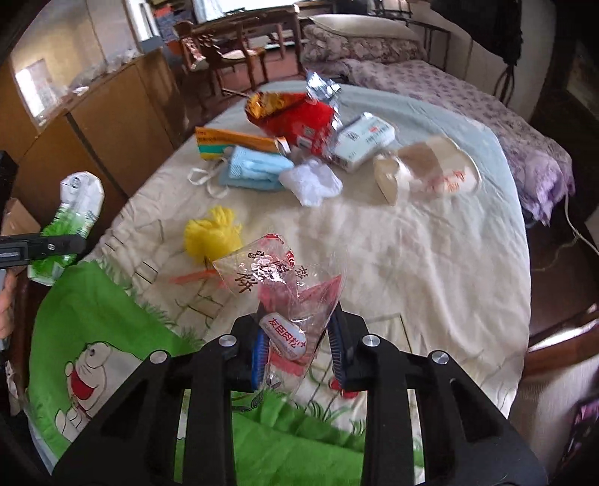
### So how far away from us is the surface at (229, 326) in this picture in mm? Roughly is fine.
around 159 millimetres

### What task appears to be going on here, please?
Picking up litter

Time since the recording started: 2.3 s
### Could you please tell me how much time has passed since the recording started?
2.3 s

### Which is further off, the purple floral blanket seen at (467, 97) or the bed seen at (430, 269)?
the purple floral blanket

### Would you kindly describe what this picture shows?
A black gripper holds a clear plastic wrapper with red print above a cloth-covered surface scattered with packaging and other litter, with a bed and wooden furniture in the background.

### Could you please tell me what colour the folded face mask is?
The face mask is light blue.

